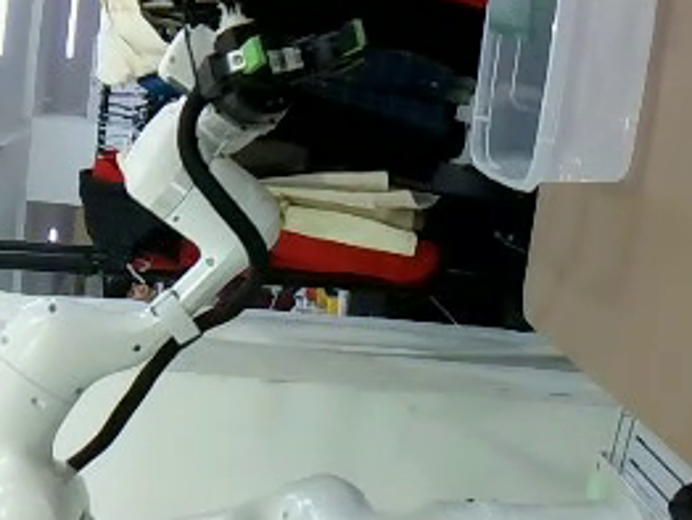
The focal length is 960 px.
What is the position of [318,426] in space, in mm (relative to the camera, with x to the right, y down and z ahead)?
(-60, 363, 2064)

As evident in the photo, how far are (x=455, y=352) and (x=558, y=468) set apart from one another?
37.5 centimetres

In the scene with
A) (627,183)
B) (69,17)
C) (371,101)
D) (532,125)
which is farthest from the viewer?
(69,17)

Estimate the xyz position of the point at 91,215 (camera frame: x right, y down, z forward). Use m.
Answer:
(-0.582, -0.107, 2.130)

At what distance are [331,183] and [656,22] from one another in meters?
1.337

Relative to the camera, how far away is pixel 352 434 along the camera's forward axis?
2.077 metres

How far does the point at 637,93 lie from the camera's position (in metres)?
0.818

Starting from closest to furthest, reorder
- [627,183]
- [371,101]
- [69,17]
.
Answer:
[627,183]
[371,101]
[69,17]

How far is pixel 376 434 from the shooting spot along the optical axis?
2084 millimetres

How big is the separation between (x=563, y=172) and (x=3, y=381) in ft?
1.851

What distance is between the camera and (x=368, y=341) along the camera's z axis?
2306mm

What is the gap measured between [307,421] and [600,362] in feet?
4.143

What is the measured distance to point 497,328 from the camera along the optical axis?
260.0 centimetres

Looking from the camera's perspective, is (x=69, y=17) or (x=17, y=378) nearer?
(x=17, y=378)

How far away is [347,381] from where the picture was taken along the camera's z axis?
6.764 feet

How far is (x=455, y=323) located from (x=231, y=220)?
5.687 ft

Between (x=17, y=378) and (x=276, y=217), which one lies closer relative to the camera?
(x=17, y=378)

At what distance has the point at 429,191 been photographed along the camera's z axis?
218.6 centimetres

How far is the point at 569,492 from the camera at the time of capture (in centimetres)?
218.2

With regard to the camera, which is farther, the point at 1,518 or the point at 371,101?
the point at 371,101

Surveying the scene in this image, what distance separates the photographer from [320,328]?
7.875 ft

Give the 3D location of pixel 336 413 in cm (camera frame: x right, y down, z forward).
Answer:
(-2.0, 33.4, 206.5)

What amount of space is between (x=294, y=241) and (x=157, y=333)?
1252 mm
